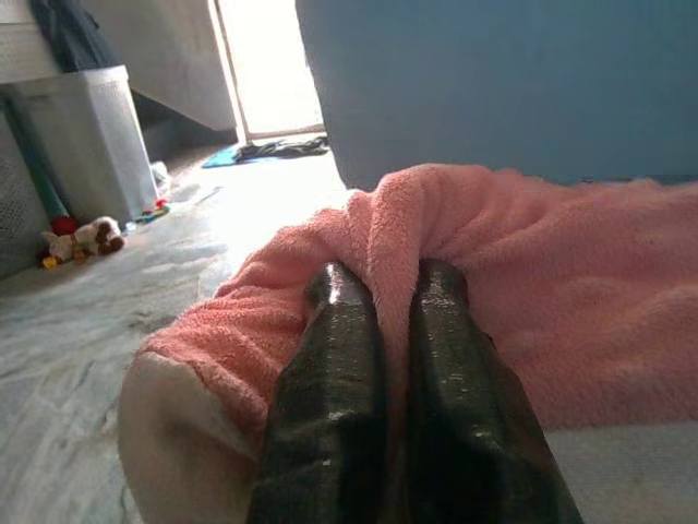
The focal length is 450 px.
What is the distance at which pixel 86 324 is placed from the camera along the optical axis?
1.091 m

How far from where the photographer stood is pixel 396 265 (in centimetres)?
8.1

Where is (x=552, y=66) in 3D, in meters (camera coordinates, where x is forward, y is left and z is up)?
(0.314, -0.142, 0.142)

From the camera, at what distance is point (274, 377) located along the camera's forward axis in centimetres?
7.5

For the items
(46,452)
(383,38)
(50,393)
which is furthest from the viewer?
(50,393)

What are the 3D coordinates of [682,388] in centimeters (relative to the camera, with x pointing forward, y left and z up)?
(7.5, -5.6, -2.1)

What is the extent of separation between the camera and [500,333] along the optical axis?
0.095 meters

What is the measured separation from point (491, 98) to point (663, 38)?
0.119 meters

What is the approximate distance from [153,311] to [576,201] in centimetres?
115.0

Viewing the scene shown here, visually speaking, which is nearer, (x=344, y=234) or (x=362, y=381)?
(x=362, y=381)

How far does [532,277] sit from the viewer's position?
0.100 m

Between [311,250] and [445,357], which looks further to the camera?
[311,250]

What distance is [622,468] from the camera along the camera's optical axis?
2.87 inches

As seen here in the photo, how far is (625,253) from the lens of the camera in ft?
0.336

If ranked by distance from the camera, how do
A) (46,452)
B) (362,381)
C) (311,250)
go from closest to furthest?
(362,381), (311,250), (46,452)

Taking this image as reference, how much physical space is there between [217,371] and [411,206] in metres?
0.050

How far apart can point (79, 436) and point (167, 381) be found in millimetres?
906

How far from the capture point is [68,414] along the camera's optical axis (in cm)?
84.4

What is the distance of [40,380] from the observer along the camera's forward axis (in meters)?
0.930

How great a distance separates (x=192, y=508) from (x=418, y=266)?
6.0cm

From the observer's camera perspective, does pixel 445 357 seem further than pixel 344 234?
No

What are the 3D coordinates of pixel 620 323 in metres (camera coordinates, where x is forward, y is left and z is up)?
(0.088, -0.053, -0.012)

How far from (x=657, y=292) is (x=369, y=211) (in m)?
0.064
